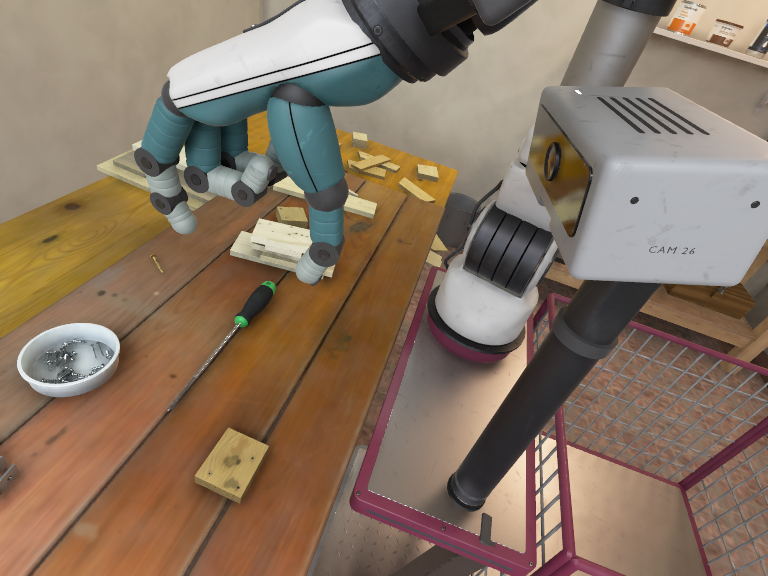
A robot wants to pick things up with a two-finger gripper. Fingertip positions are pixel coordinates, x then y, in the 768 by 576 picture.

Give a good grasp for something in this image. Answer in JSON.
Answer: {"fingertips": [[233, 312], [260, 324]]}

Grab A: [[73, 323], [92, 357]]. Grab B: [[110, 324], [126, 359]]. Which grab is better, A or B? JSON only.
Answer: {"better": "A", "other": "finger_hits_object"}

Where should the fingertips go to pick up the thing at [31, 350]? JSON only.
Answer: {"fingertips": [[6, 376], [91, 356]]}

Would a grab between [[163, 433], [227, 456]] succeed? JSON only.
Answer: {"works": false, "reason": "finger_hits_object"}

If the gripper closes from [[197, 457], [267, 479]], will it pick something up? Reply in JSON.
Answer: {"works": true}

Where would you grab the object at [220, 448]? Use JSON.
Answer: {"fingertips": [[202, 452], [265, 479]]}

